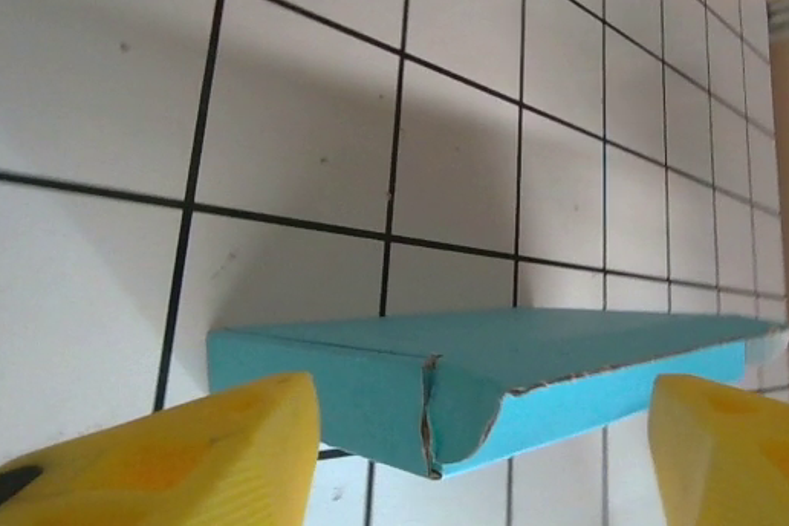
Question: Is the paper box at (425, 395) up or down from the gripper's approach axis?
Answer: down

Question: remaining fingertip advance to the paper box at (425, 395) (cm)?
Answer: 4 cm

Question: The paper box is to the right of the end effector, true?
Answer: nope

